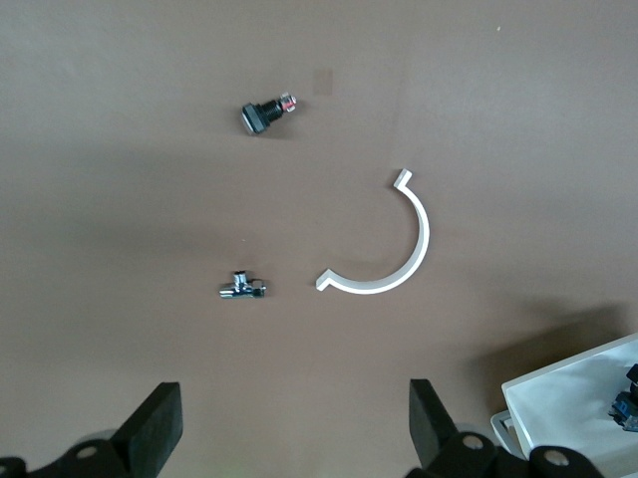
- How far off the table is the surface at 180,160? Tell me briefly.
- Measured up from the table, the surface at 180,160 is at 0.0 centimeters.
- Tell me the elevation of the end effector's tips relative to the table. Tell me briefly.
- To bring its tips level with the table, the hand must descend 36.6 centimeters.
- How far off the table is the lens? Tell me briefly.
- The lens's height over the table is 50.6 centimeters.
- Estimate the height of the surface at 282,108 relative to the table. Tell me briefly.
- Measured up from the table, the surface at 282,108 is at 1.6 centimeters.
